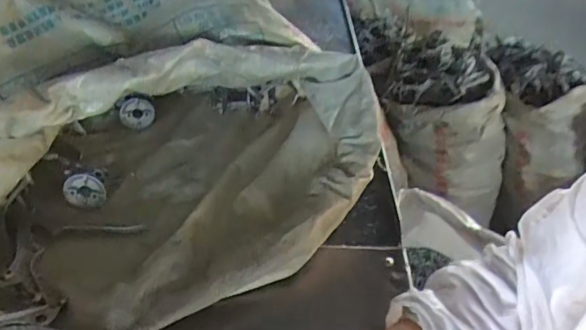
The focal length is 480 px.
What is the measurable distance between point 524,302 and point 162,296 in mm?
282

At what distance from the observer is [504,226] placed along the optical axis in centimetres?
136.4

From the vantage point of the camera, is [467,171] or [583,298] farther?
[467,171]

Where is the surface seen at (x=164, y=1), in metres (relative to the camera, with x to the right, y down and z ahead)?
(-0.162, -0.207, 0.605)

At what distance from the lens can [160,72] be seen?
50.1 cm

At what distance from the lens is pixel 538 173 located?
3.925 ft

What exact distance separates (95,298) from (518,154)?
3.345 feet

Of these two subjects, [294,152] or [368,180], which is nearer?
[368,180]

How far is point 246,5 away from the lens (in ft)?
1.865

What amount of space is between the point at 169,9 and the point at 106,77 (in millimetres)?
156

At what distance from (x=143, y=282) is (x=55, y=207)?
0.555 feet

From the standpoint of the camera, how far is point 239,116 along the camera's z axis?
0.674m

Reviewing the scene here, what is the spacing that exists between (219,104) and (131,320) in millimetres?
365

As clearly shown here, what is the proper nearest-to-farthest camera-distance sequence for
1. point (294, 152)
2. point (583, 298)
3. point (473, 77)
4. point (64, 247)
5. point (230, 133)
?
1. point (583, 298)
2. point (64, 247)
3. point (294, 152)
4. point (230, 133)
5. point (473, 77)

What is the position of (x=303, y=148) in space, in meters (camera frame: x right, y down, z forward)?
(0.012, -0.019, 0.553)

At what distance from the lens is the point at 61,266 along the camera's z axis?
0.450m

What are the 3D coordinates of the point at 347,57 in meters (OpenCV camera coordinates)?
(0.057, -0.112, 0.501)

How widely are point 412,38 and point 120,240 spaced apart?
87.3cm

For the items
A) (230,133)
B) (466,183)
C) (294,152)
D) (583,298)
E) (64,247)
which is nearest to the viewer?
(583,298)

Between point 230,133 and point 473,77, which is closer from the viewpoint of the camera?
point 230,133

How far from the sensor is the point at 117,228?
498 mm

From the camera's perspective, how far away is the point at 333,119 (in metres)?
0.550

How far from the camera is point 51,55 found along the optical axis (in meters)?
0.587
